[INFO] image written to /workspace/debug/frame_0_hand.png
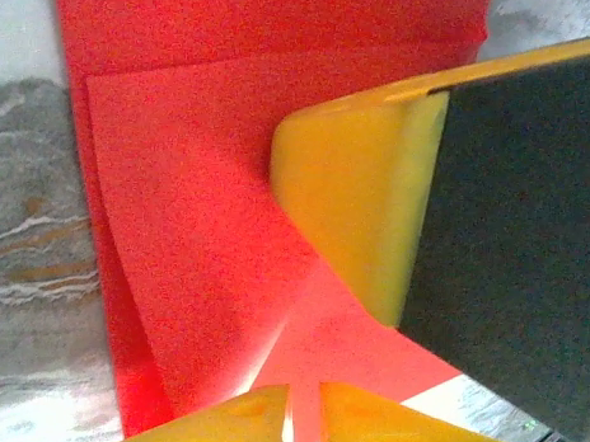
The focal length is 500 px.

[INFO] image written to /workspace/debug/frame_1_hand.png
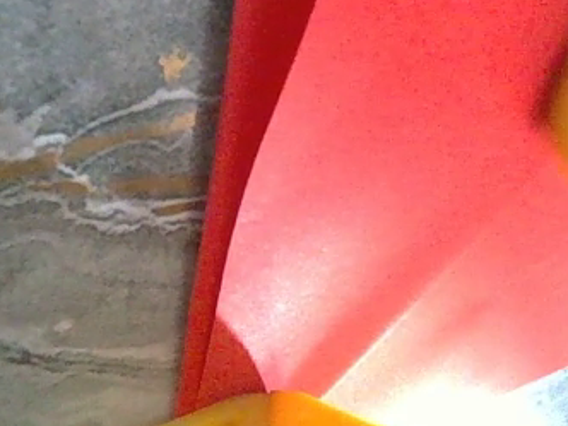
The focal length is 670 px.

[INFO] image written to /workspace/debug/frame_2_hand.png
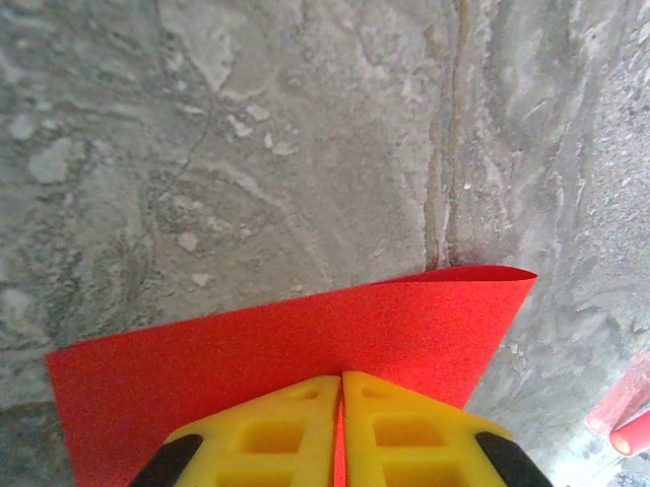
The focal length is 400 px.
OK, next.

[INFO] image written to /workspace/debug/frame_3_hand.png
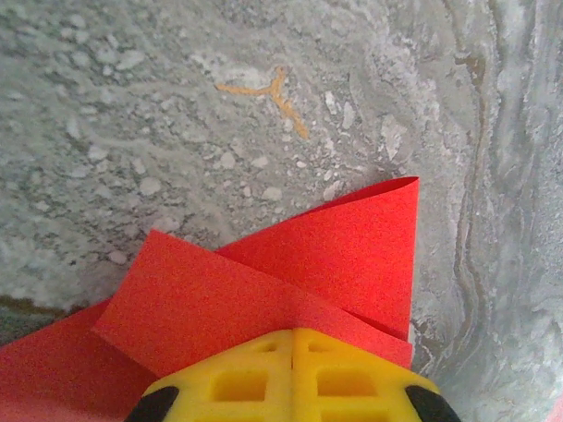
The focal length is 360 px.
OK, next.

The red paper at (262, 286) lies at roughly 0.08 meters from the camera.
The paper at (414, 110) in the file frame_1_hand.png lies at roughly 0.08 meters from the camera.
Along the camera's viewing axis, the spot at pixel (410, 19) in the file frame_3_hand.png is 0.08 meters out.
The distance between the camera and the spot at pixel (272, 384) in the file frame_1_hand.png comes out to 0.09 meters.
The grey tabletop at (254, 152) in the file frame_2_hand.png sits 0.05 meters from the camera.
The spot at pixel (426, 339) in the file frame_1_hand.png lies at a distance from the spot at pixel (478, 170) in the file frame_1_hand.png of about 0.03 meters.
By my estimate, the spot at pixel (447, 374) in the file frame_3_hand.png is 0.15 meters from the camera.
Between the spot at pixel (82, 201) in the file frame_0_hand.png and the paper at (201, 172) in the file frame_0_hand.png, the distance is 0.02 meters.
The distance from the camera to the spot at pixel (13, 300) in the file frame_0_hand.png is 0.08 meters.
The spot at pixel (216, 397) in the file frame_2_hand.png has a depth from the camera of 0.07 meters.
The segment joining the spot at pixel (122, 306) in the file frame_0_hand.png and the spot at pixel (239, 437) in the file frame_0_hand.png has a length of 0.04 meters.
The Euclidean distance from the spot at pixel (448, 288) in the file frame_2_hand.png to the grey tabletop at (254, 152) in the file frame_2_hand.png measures 0.06 meters.
